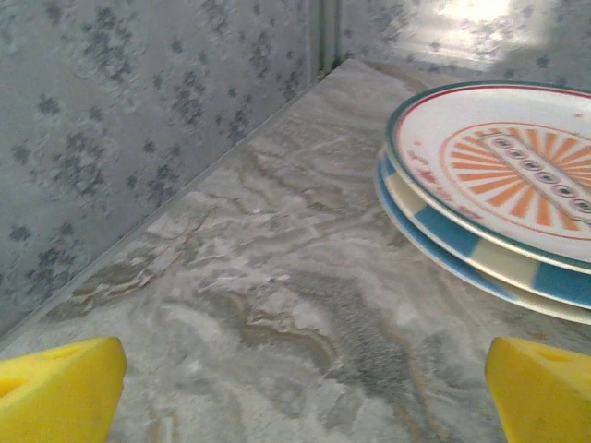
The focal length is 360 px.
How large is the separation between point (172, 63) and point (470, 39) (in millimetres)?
329

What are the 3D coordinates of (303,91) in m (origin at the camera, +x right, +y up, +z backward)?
(0.005, 0.181, -0.502)

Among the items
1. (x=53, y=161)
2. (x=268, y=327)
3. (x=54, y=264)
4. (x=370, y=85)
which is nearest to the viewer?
(x=268, y=327)

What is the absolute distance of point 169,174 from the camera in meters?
0.34

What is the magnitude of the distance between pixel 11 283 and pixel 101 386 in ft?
0.72

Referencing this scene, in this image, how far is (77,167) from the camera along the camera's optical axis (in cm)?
25.9

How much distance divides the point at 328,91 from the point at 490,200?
23.8 cm

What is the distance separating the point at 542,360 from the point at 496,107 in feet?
0.83

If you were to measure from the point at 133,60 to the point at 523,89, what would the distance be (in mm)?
299

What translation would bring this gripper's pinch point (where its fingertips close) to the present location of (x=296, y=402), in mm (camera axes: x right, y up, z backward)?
(-3, -49, -75)

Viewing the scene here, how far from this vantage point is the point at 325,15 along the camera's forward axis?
17.98 inches

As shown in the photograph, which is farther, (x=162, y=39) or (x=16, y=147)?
(x=162, y=39)

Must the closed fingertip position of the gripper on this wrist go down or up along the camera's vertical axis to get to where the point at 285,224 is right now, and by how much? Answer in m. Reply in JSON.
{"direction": "up", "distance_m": 0.033}

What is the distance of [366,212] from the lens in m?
0.26

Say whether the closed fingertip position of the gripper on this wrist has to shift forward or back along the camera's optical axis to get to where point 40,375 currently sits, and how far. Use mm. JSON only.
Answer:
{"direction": "back", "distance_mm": 23}

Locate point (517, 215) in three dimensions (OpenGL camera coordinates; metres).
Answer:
(0.120, 0.004, -0.199)

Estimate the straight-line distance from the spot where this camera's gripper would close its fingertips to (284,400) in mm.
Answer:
90

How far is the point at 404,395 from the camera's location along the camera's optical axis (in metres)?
0.17

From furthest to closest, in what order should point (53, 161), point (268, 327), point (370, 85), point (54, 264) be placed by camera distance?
1. point (370, 85)
2. point (54, 264)
3. point (53, 161)
4. point (268, 327)

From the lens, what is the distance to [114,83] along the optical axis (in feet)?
0.86

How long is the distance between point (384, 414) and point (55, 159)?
0.26 metres

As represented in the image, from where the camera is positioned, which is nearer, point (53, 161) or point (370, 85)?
point (53, 161)

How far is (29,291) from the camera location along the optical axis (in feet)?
0.84

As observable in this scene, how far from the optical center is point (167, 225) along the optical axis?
0.26 meters

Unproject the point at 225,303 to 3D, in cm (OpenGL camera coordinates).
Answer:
(-4.3, -4.7, -20.8)

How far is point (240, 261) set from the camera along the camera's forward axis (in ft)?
0.75

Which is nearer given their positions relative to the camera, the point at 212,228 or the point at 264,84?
the point at 212,228
